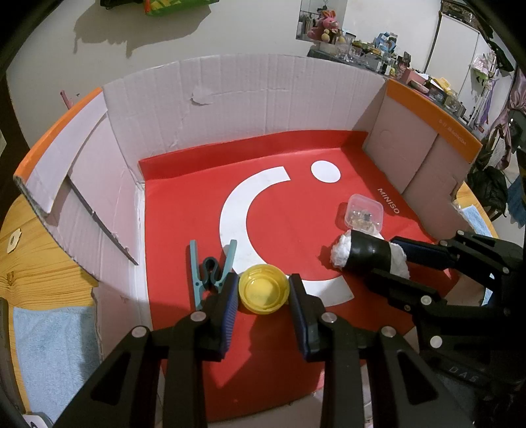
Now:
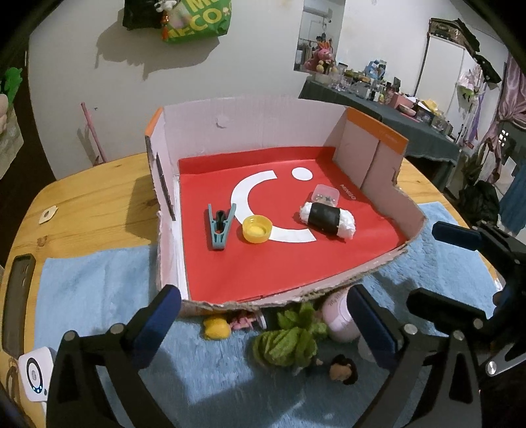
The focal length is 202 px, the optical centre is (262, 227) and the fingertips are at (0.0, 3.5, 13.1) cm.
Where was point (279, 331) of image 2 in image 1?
out of view
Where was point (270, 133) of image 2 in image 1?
[278, 112]
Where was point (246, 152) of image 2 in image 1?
[242, 140]
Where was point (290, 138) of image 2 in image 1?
[306, 118]
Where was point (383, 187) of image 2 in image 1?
[435, 199]
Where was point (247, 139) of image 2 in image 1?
[242, 120]
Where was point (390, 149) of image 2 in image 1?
[453, 150]
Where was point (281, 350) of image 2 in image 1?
out of view
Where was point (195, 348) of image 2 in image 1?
out of view
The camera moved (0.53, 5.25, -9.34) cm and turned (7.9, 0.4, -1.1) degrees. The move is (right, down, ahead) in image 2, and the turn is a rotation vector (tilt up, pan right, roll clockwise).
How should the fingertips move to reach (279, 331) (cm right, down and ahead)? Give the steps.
Same point in image 1: out of view, so can't triangulate
Estimated depth: about 12.7 cm
Right of the camera: about 1.1 cm
Down from the camera: about 7.2 cm
From the fingertips = (right, down, depth) - fingertips = (1.1, 7.2, 12.7) - (0.0, 3.5, 13.1) = (1.1, 3.7, -0.4) cm
Between the fingers? no
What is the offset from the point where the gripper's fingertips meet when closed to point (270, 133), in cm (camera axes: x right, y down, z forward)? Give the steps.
Same point in image 1: (278, 112)
Lens distortion: too large to triangulate
Estimated depth: about 27.3 cm
Right of the camera: about 1.1 cm
Down from the camera: about -13.7 cm
From the fingertips = (right, down, depth) - fingertips = (1.1, -13.7, 27.3) - (0.0, 3.5, 13.1) = (1.1, -17.2, 14.2) cm
Between the fingers? no
